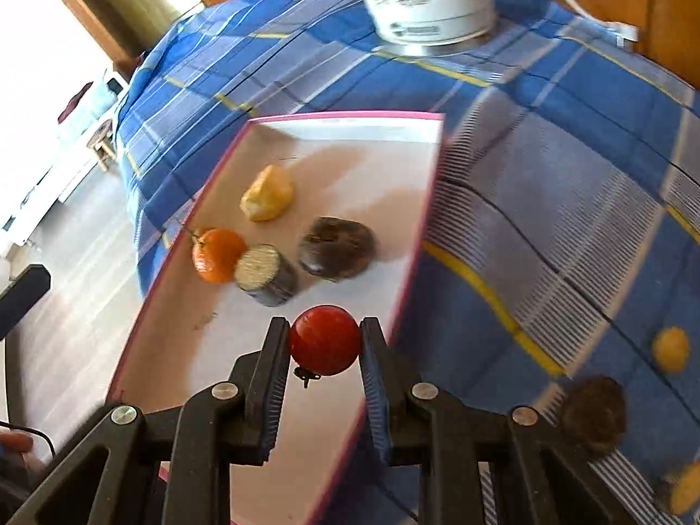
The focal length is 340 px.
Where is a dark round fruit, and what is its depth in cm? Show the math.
Position in the image: (336, 248)
Opposite edges: (299, 242), (375, 258)
Size in pixels = sqrt((375 - 299)^2 + (258 - 242)^2) = 78 px
Real size ≈ 4.7 cm
Depth = focal length * real size / size in pixels = 340 * 4.7 / 78 = 20.5 cm
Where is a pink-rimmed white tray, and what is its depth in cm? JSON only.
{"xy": [347, 119], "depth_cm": 26.3}
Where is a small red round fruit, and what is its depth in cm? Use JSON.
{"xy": [325, 340], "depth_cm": 10.9}
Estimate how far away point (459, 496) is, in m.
0.045
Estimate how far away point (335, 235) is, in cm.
20.3
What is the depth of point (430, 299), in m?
0.179
